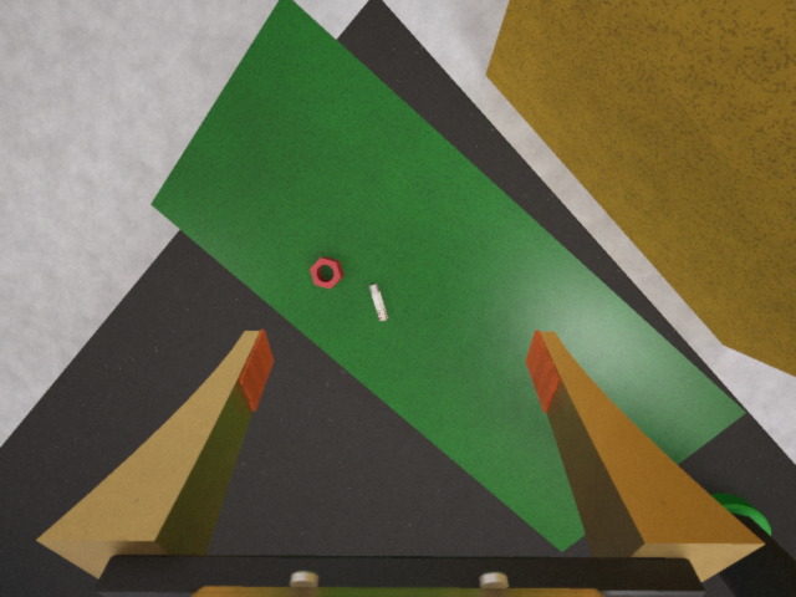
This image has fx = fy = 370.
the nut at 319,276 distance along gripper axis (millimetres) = 260
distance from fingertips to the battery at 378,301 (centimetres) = 30
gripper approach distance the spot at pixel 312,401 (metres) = 0.20
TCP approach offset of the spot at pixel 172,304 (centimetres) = 27
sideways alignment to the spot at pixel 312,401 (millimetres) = left by 112
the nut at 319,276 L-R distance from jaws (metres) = left by 0.09
